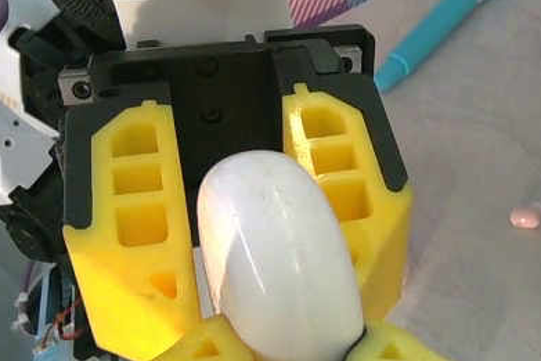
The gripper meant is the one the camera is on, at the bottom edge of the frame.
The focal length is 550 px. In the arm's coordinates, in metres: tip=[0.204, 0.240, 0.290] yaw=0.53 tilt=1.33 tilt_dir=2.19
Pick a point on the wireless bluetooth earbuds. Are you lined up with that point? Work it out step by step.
Wireless bluetooth earbuds: at (525, 216)
Spot straight below the gripper: (298, 359)
Offset right in the picture ≈ 0.094 m
Offset up in the picture ≈ 0.231 m
Picture right, in the arm's axes = (cos(yaw), sin(yaw)) = (cos(0.53), sin(0.53)) = (0.863, 0.506)
Picture up, in the arm's axes = (-sin(yaw), cos(yaw)) = (-0.506, 0.863)
Move = offset right × picture right + offset up × picture up = 0.094 × (0.863, 0.506) + 0.231 × (-0.506, 0.863) = (-0.036, 0.247) m
Goal = tip + move = (0.204, 0.240) + (-0.036, 0.247) = (0.168, 0.487) m
Distance to move = √((-0.036)² + 0.247²) = 0.250 m
Lined up (within 0.02 m)? 0.250 ≥ 0.02, so no
